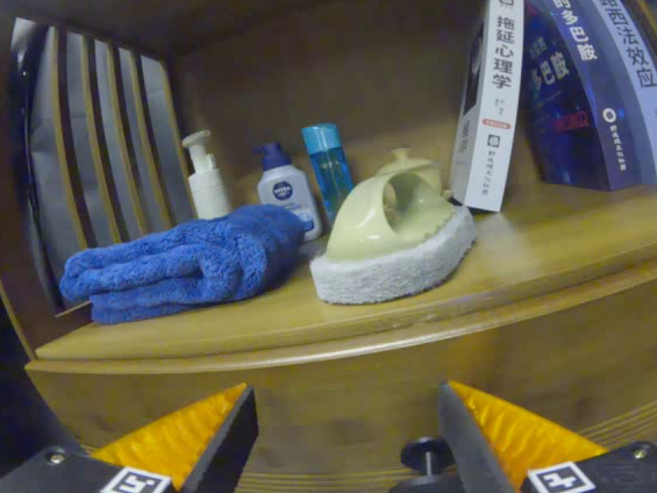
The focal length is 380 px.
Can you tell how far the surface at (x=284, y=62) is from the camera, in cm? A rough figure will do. The surface at (x=284, y=62) sits about 48 cm away.
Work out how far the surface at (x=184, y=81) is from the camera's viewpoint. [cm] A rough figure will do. 51 cm from the camera.
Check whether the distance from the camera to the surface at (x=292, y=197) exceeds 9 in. yes
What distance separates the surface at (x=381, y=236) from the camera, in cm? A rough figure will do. Roughly 17 cm.
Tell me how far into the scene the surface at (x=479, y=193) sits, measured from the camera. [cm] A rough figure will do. That's 31 cm.
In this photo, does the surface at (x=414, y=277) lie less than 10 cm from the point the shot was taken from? no
